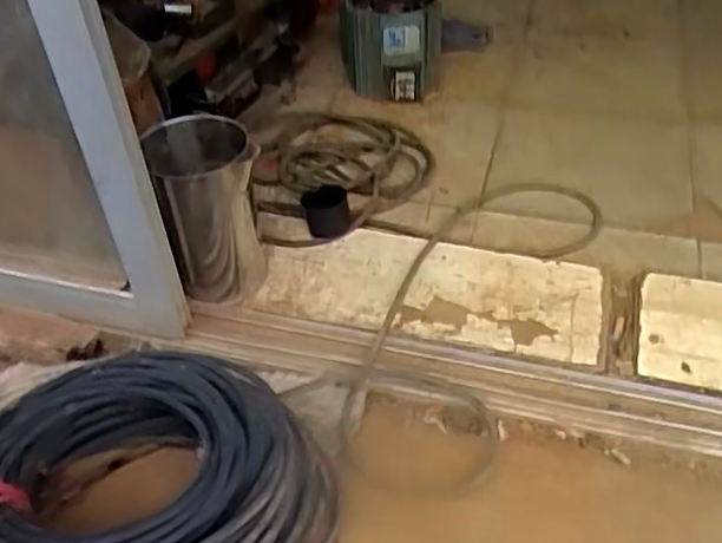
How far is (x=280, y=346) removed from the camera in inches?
34.95

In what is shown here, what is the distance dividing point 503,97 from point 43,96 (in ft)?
2.538

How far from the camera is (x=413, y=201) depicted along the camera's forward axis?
42.90 inches

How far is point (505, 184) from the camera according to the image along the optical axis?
1096 millimetres

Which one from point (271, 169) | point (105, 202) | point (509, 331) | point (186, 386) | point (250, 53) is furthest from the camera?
point (250, 53)

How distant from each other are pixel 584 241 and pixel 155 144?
1.895ft

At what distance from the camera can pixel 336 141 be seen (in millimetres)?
1145

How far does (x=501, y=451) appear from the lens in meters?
0.778

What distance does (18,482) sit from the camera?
2.019 ft

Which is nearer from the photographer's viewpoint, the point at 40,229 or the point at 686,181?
the point at 40,229

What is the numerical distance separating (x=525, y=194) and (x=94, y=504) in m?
0.699

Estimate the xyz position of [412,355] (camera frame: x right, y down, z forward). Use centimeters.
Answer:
(5.9, 9.7, 86.3)

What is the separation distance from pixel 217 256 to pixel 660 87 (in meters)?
0.807

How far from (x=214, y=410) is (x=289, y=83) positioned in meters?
0.773

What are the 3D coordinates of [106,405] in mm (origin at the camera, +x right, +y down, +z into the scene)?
(-234, 123, 690)

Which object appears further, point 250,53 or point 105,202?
point 250,53

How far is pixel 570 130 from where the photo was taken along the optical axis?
121.7cm

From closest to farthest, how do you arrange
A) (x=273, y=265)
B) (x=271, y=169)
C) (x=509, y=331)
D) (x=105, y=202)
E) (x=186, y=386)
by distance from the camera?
(x=186, y=386) < (x=105, y=202) < (x=509, y=331) < (x=273, y=265) < (x=271, y=169)

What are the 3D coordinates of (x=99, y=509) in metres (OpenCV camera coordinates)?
(-0.246, 0.224, 0.705)

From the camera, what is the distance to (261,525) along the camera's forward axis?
591 millimetres

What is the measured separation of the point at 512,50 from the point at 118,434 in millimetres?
926

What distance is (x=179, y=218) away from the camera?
2.951ft

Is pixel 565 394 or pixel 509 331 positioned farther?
pixel 509 331
